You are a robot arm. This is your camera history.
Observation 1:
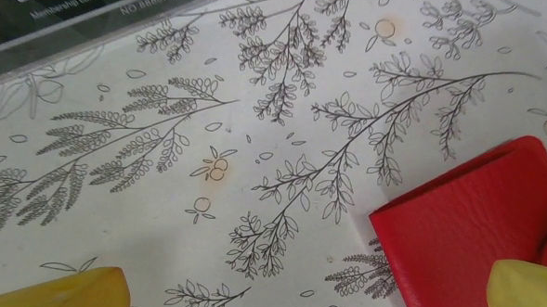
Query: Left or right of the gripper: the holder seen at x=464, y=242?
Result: Compared with the jaws, the holder seen at x=464, y=242 is off to the right.
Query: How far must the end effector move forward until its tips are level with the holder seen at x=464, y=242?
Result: Along the tool axis, the holder seen at x=464, y=242 sits beyond the tool tip by 3.8 cm.
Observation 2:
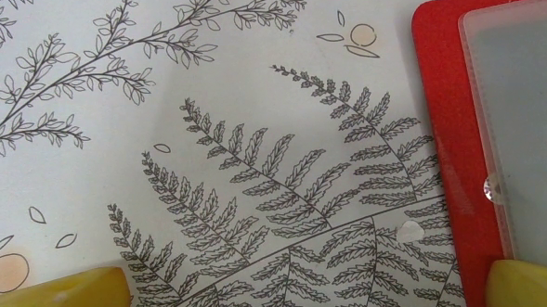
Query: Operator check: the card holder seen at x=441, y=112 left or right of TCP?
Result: With the gripper as reference, the card holder seen at x=441, y=112 sits to the right.
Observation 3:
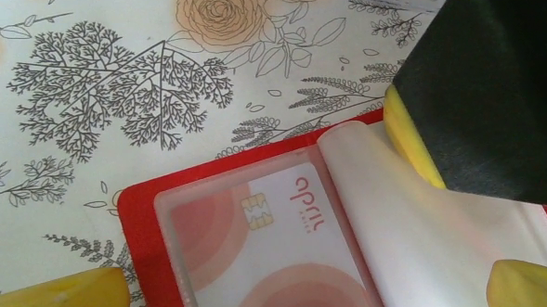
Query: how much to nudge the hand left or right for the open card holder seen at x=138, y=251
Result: Relative to the jaws, the side-to-side position of the open card holder seen at x=138, y=251 is 5.6 cm to the left.
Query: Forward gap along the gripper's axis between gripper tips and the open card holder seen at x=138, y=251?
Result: The along-axis distance from the fingertips to the open card holder seen at x=138, y=251 works out to 2.3 cm.
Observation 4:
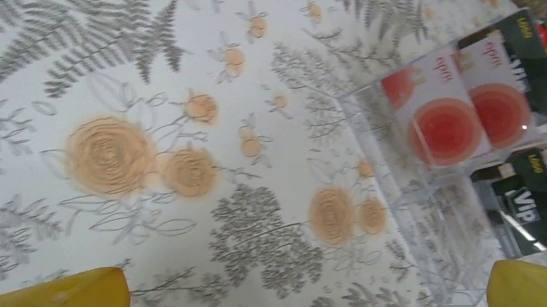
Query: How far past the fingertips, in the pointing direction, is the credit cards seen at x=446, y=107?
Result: The credit cards seen at x=446, y=107 lie ahead of the gripper tips, along the gripper axis, by 19.3 cm.
